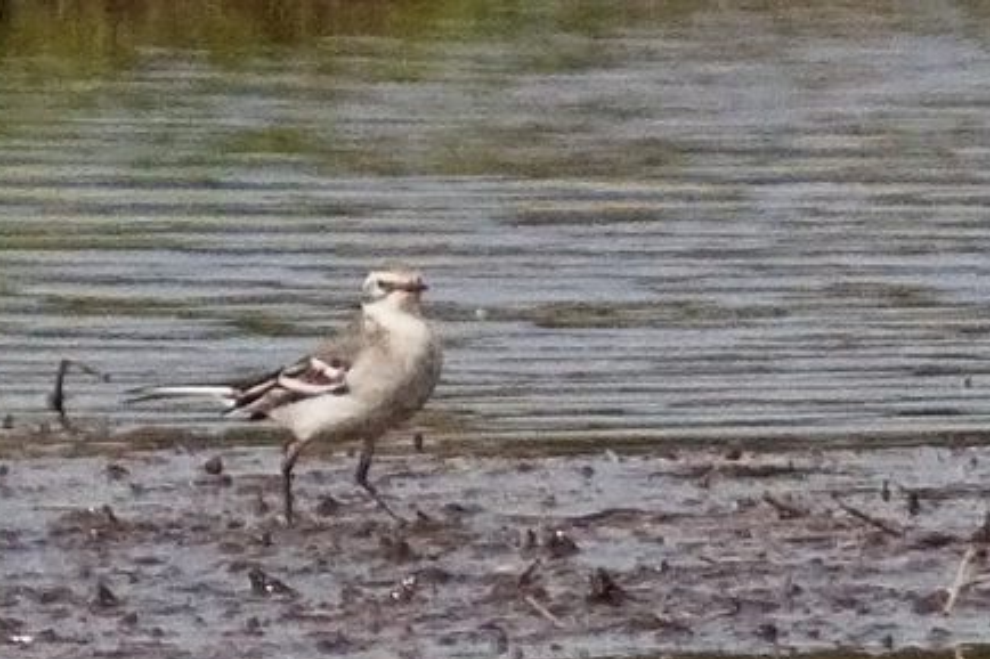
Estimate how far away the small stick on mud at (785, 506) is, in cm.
1176.6
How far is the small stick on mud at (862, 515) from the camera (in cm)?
1152.3
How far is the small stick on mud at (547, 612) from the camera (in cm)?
1040.6
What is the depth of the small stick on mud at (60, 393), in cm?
1385.2
